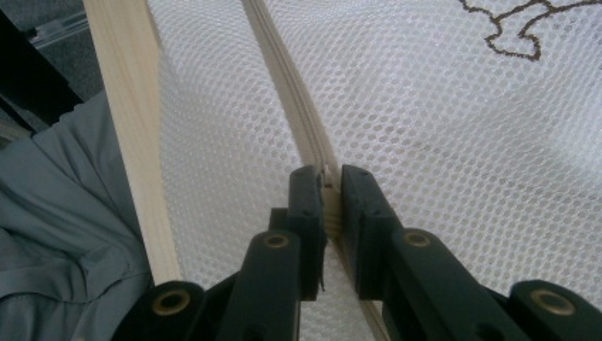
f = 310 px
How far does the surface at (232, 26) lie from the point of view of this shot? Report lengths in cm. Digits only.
16.1
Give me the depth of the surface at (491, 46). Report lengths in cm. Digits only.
13.2
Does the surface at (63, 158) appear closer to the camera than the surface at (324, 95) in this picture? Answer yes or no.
no
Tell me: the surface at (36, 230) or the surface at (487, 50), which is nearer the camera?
surface at (487, 50)
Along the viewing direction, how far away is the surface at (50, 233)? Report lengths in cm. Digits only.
21.8
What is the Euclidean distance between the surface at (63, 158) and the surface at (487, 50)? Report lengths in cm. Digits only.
29.4
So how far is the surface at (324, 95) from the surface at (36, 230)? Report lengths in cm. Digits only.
23.0
